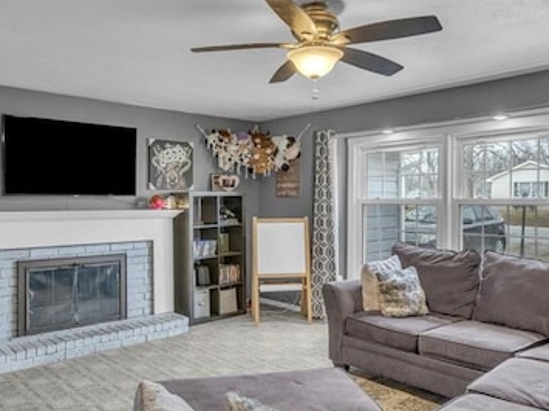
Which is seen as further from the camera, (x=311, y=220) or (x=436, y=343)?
(x=311, y=220)

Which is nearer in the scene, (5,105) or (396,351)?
(396,351)

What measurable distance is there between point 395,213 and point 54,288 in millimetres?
3455

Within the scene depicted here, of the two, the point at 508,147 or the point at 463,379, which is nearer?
the point at 463,379

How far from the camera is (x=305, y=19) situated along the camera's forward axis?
92.2 inches

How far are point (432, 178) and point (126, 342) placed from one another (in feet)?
10.9

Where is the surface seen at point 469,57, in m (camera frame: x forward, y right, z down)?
(3.77, 1.40, -1.06)

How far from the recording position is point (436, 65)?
157 inches

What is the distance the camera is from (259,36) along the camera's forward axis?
3.23 meters

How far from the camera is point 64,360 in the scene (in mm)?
4307

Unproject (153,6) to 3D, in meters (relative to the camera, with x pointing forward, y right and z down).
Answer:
(2.77, -0.64, -1.06)

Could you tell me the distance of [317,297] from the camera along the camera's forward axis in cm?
579

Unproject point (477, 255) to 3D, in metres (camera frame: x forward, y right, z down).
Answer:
(4.06, 1.58, 0.39)

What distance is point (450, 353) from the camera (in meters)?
3.31

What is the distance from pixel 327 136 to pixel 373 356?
8.93 feet

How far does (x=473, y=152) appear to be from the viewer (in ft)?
15.7

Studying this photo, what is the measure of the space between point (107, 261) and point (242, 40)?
9.13 ft

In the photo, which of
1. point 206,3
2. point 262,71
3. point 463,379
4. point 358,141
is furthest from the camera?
point 358,141

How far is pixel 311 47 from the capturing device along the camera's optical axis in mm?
2608

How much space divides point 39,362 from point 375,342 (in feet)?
8.89

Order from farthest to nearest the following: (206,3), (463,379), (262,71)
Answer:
(262,71) → (463,379) → (206,3)

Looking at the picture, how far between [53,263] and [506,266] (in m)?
3.84

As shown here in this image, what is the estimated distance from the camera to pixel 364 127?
18.1ft
